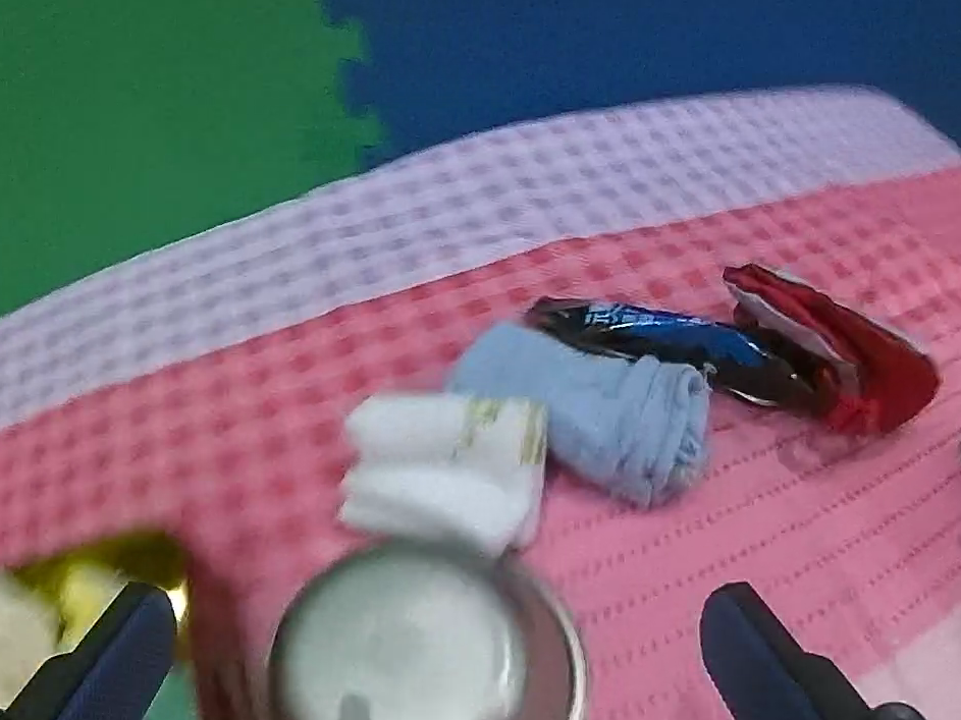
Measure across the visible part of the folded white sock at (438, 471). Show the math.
Actual span ≈ 7.7 cm
Opposite edges: (351, 464), (543, 480)
Span in the image = sqrt((543 - 351)^2 + (480 - 464)^2) = 193 px
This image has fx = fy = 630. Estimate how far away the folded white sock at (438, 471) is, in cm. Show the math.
Distance from the camera = focal length * actual span / span in the image = 630 * 7.7 / 193 = 25.1 cm
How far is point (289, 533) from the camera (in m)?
0.276
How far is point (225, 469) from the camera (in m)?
0.302
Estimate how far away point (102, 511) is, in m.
0.295
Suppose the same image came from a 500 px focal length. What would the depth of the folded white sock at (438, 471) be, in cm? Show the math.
Distance from the camera = focal length * actual span / span in the image = 500 * 7.7 / 193 = 19.9 cm
